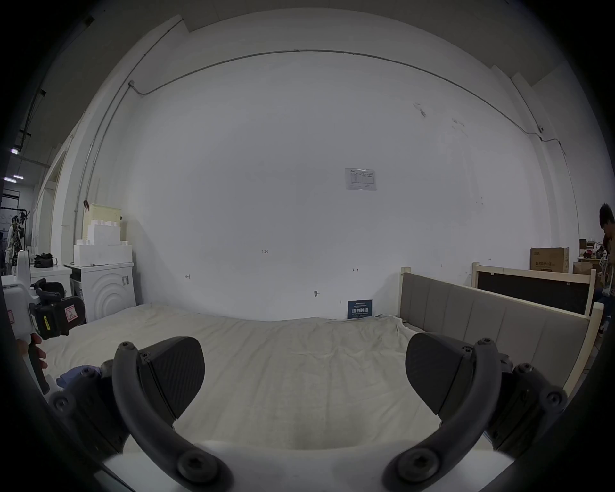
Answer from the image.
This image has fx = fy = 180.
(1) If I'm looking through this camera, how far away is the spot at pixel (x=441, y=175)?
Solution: 119.9 centimetres
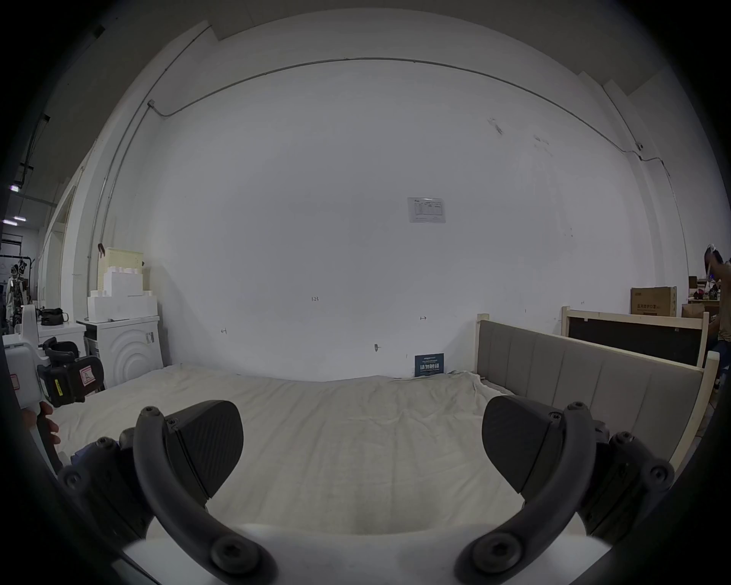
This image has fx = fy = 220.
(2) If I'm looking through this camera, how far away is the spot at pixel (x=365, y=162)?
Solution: 121.0 centimetres
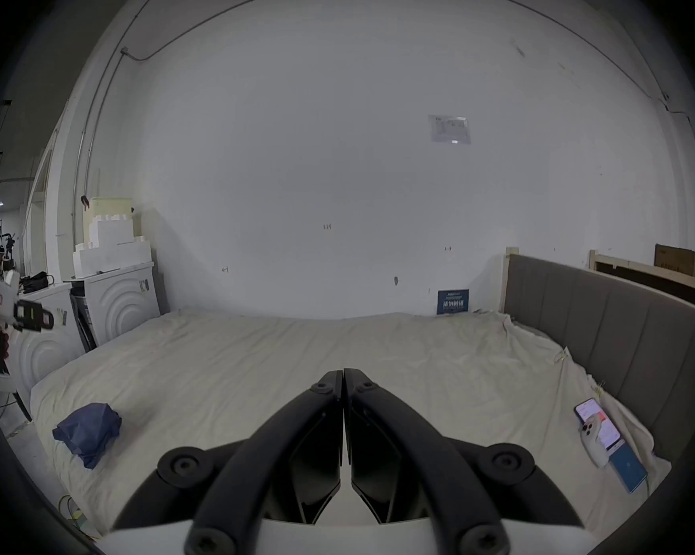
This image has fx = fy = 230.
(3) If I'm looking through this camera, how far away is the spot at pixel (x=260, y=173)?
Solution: 110.2 centimetres
